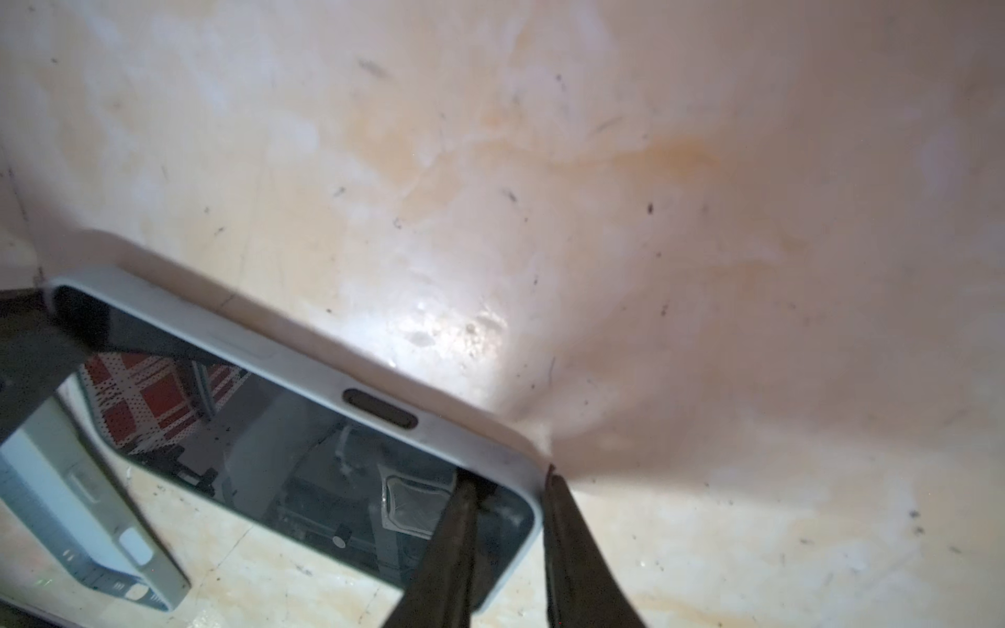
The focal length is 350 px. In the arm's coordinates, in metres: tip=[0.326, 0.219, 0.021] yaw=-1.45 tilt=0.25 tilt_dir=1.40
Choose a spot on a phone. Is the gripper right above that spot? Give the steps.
Phone: pixel (218, 408)
Where the gripper would land: (505, 507)
Offset right in the image ≈ -0.088 m
Offset up in the image ≈ 0.016 m
Image right, in the arm's axes = (cos(yaw), sin(yaw)) = (cos(-1.45), sin(-1.45)) = (0.121, -0.993)
Image up, in the arm's axes = (-sin(yaw), cos(yaw)) = (0.993, 0.121)
Move = offset right × image right + offset up × image up = -0.088 × (0.121, -0.993) + 0.016 × (0.993, 0.121) = (0.005, 0.089) m
New position = tip + move = (0.326, 0.219) + (0.005, 0.089) = (0.331, 0.308) m
Length of the move = √(0.005² + 0.089²) = 0.089 m
Lined up (within 0.02 m)? 0.089 ≥ 0.02, so no
